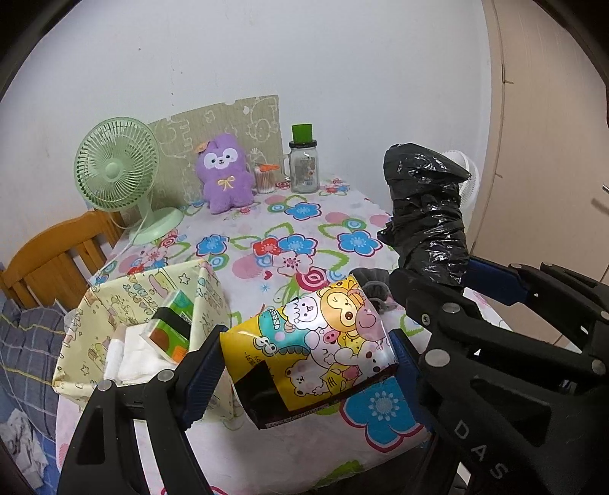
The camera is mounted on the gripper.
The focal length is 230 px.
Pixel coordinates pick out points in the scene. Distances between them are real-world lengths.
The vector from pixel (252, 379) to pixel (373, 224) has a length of 431 mm.
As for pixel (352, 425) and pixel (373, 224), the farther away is pixel (373, 224).
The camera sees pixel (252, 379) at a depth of 91 mm.
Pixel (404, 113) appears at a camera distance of 678 mm.
